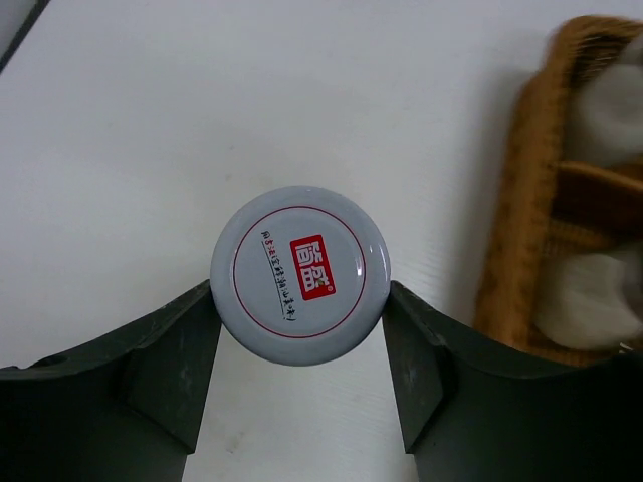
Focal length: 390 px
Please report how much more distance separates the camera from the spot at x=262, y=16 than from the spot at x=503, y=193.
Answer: about 5.1cm
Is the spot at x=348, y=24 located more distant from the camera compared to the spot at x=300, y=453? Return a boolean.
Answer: true
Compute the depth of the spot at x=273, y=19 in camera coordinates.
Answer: about 33.6cm
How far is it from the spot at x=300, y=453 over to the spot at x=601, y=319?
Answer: about 19.7cm
